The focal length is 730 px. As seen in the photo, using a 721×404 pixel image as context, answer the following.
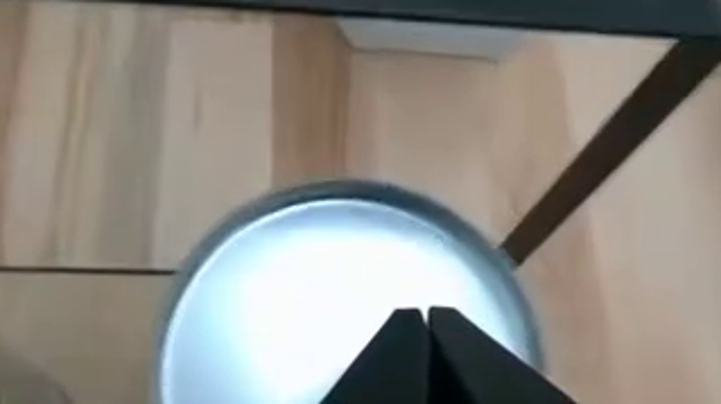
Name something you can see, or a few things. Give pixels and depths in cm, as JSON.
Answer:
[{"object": "silver-topped can", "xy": [297, 317], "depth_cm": 12.9}]

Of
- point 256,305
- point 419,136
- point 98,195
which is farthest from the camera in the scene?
point 419,136

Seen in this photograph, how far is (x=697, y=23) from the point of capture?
0.119m

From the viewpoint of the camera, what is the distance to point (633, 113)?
0.146m

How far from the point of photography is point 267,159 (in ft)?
0.983

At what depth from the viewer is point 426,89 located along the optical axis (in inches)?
12.82

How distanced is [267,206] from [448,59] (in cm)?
21.6

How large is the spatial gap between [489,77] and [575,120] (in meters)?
0.042

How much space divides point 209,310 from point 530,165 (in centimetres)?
21.7

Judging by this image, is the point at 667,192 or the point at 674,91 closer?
the point at 674,91

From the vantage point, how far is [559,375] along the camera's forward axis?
0.276 metres

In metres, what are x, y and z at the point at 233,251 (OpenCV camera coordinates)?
(-0.022, 0.009, 0.131)

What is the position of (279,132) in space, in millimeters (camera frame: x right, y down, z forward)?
(-34, -29, 306)

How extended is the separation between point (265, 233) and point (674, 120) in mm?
262

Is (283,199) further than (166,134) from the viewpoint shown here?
No

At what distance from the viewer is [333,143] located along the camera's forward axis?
0.307 metres

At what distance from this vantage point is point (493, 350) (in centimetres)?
9.0

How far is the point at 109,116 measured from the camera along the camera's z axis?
298mm
